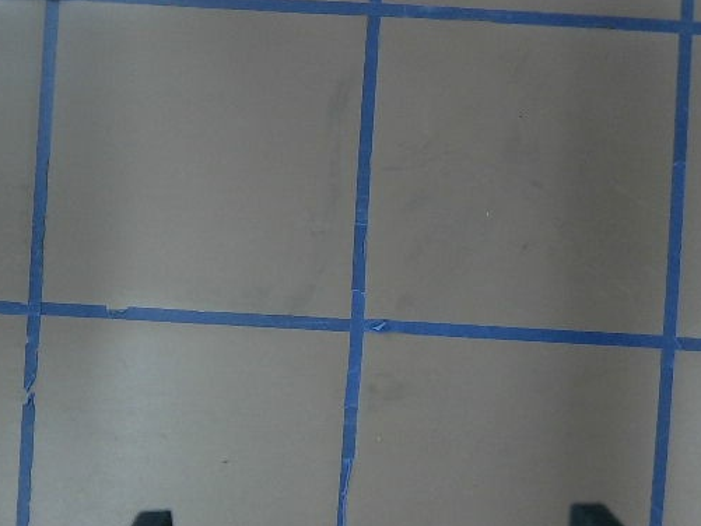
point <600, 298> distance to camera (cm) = 50.3
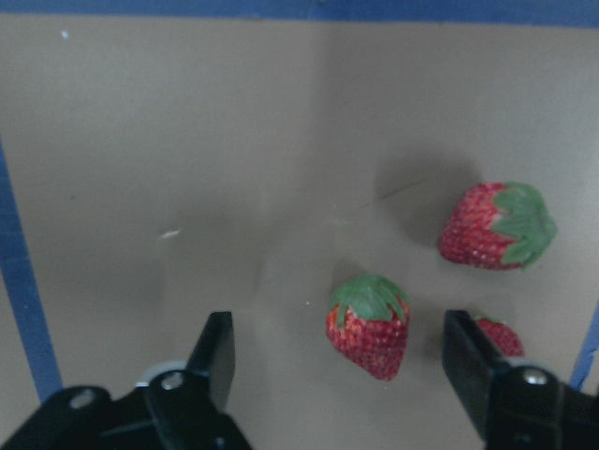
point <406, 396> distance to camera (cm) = 20.1
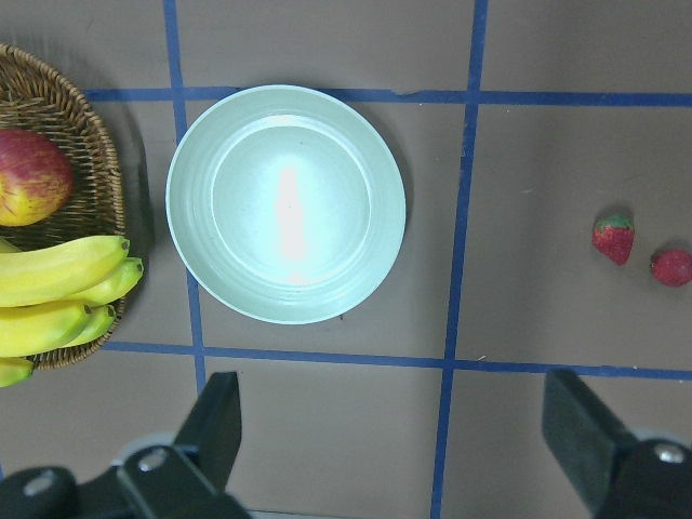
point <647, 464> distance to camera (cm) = 9.5
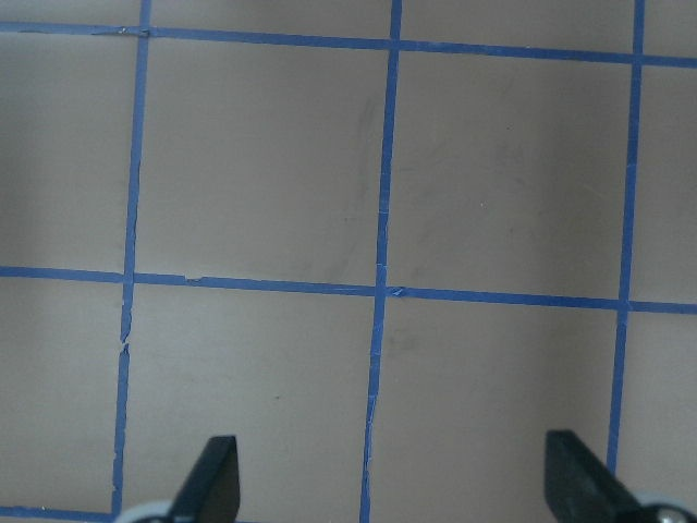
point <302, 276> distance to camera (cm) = 49.3
